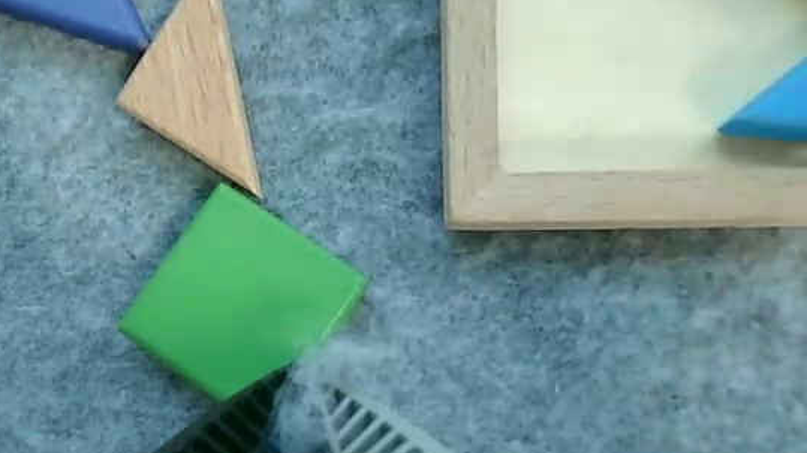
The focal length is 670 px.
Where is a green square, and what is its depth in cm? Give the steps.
Pixel: (241, 287)
Edges: (188, 381), (296, 230)
Apparent span = √((296 - 188)² + (381 - 230)²) = 186 px
Physical span ≈ 3.5 cm
Depth = focal length · physical span / apparent span = 670 · 3.5 / 186 = 12.6 cm
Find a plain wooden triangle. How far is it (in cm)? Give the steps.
Pixel: (198, 81)
Edges: (117, 102), (237, 77)
Apparent span = √((237 - 117)² + (102 - 77)²) = 123 px
Physical span ≈ 2.5 cm
Depth = focal length · physical span / apparent span = 670 · 2.5 / 123 = 13.6 cm
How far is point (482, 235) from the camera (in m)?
0.14
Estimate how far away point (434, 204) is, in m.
0.14
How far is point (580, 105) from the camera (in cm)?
13.6
